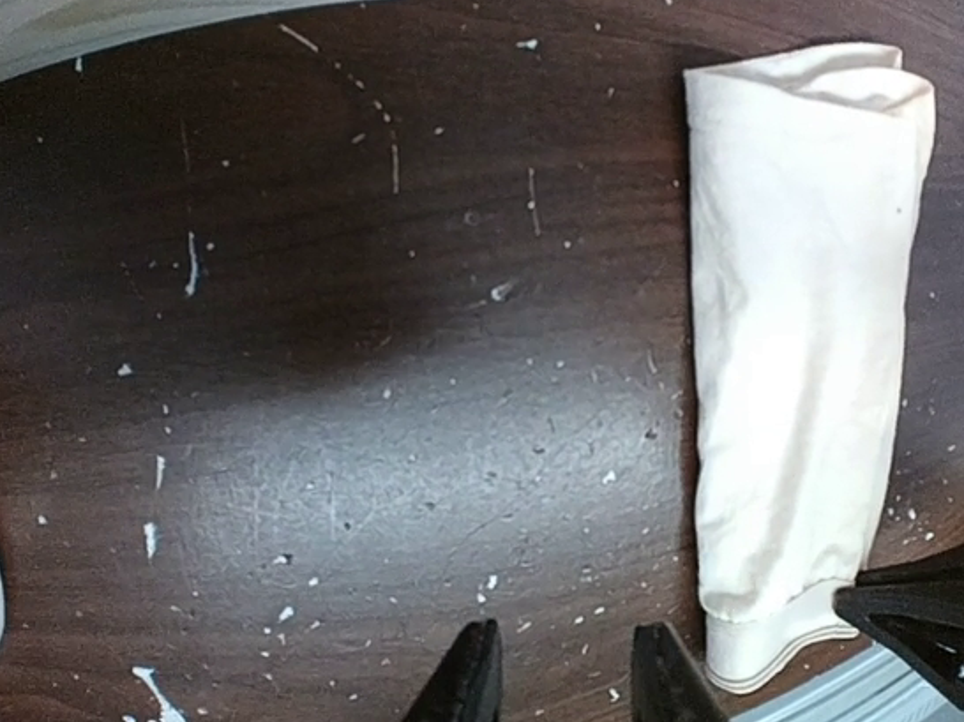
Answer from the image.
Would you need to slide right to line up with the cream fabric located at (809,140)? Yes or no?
yes
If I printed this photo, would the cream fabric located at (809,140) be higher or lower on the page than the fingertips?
higher
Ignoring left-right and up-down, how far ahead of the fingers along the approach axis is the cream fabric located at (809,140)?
about 118 millimetres
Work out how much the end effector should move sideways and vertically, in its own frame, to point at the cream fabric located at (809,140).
right: 75 millimetres and up: 74 millimetres
